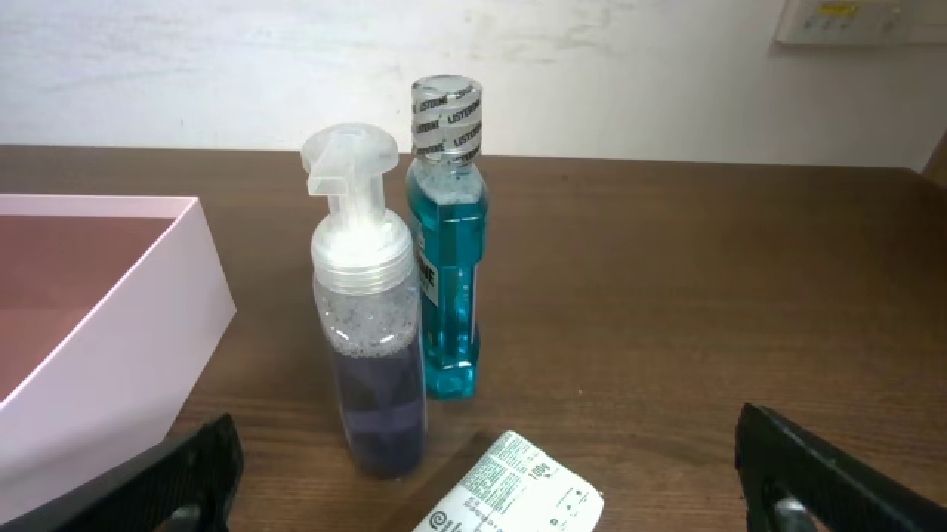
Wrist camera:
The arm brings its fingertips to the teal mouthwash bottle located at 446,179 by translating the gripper 1.1 cm left, 1.7 cm up and 13.9 cm forward.
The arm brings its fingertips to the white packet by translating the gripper 2.1 cm right, 10.5 cm down and 7.5 cm forward.
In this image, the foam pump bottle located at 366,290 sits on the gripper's left.
